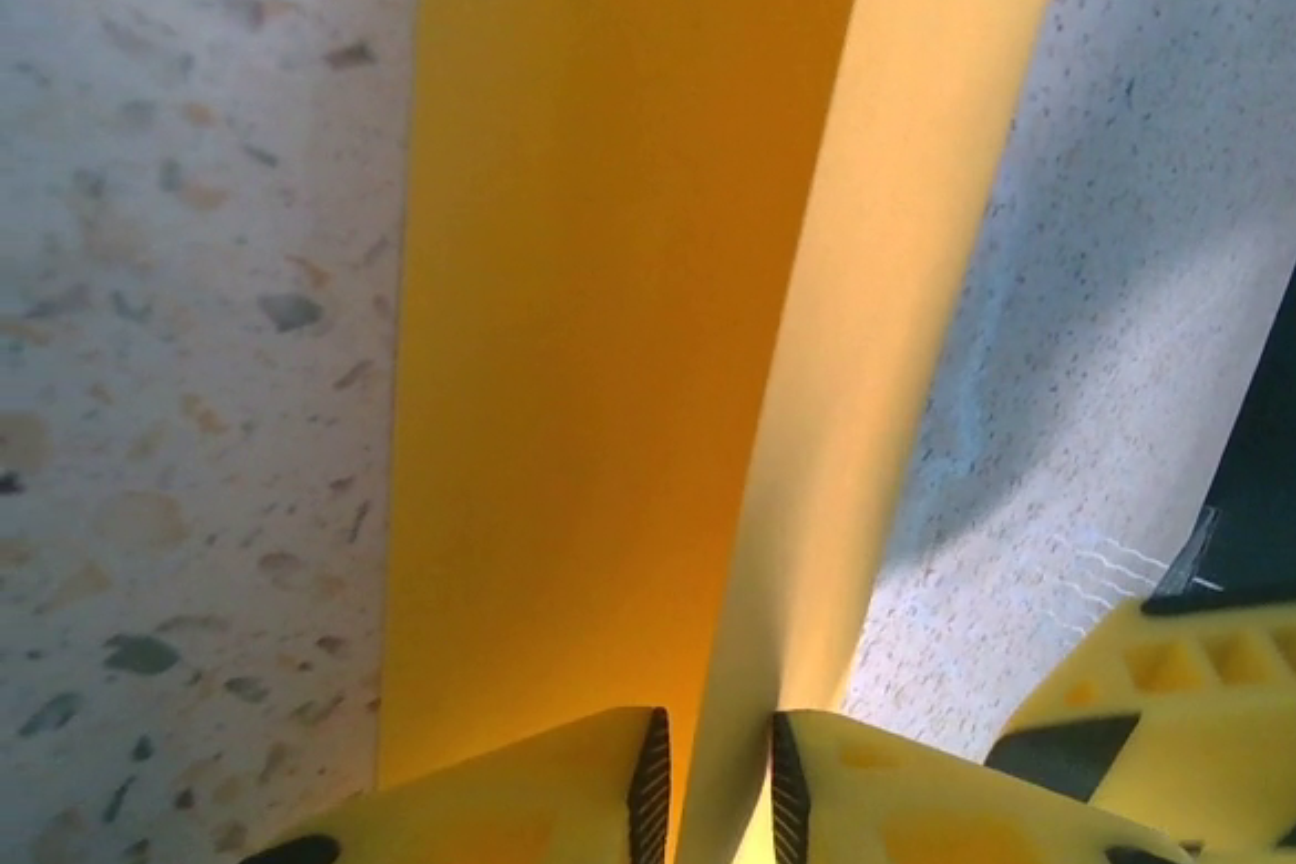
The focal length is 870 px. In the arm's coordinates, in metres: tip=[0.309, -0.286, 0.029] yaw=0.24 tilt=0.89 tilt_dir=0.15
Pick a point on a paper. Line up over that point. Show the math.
Paper: pixel (599, 300)
Spot straight below the gripper: (599, 665)
Error right in the image ≈ -0.007 m
Error up in the image ≈ 0.053 m
Image right, in the arm's axes = (cos(yaw), sin(yaw)) = (cos(0.24), sin(0.24)) = (0.971, 0.238)
Image up, in the arm's axes = (-sin(yaw), cos(yaw)) = (-0.238, 0.971)
Move = error right · image right + error up · image up = -0.007 · (0.971, 0.238) + 0.053 · (-0.238, 0.971) = (-0.019, 0.050) m
Target = tip + move = (0.309, -0.286) + (-0.019, 0.050) = (0.290, -0.236) m
Distance to move = √((-0.019)² + 0.050²) = 0.053 m
Already lined up (within 0.02 m)? 0.053 ≥ 0.02, so no
